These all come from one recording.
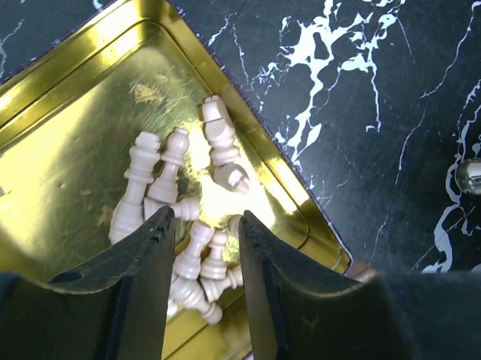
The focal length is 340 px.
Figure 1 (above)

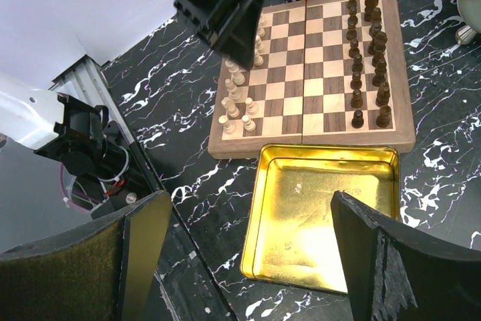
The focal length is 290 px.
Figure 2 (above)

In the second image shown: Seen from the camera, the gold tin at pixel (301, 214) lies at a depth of 38.4 cm.
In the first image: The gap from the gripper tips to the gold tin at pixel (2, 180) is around 12.1 cm.
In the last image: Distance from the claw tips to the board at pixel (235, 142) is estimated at 28.7 cm.
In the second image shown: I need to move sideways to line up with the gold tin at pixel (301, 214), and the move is 5.9 cm to the right.
